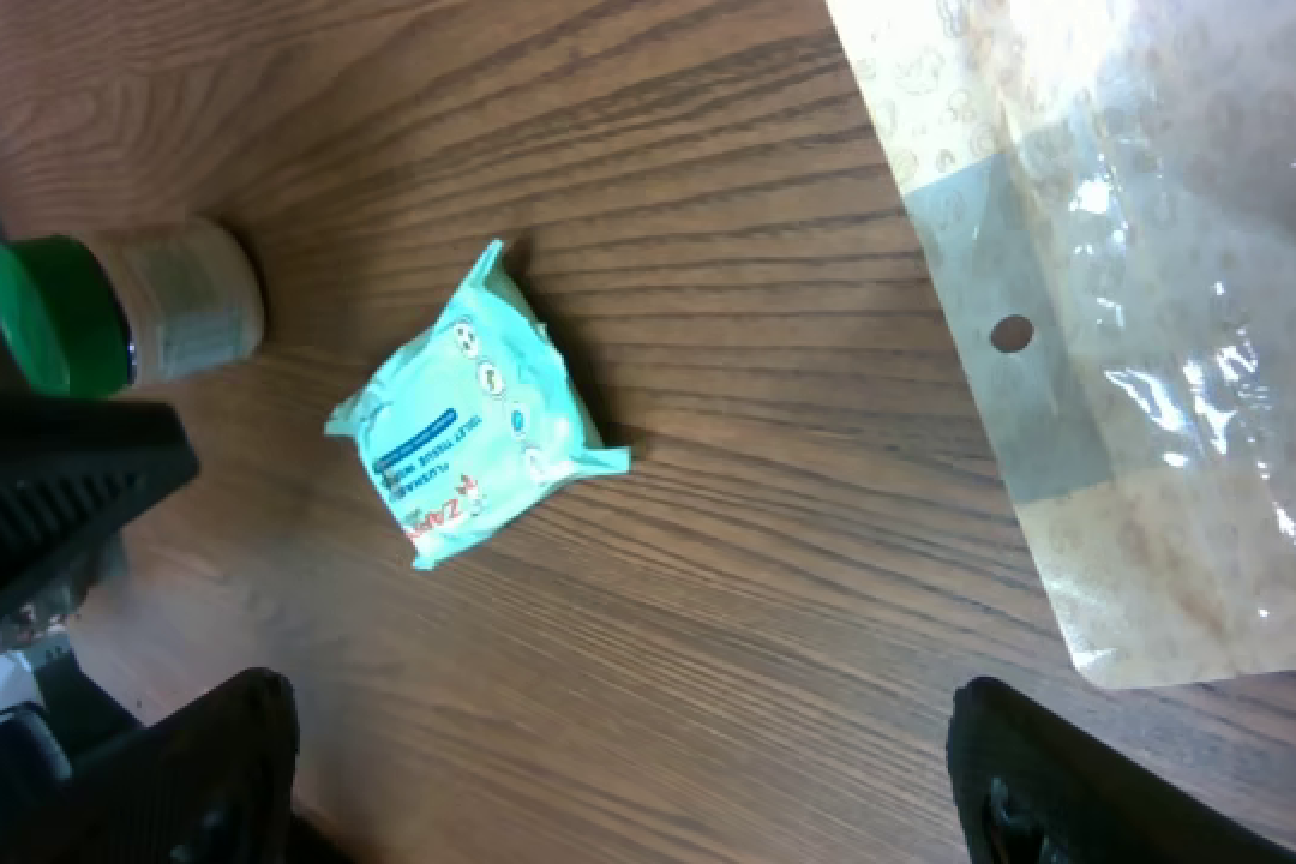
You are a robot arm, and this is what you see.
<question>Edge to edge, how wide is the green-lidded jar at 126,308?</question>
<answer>Around 6.2 cm.</answer>
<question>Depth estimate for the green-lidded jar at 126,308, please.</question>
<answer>Around 30.4 cm.</answer>
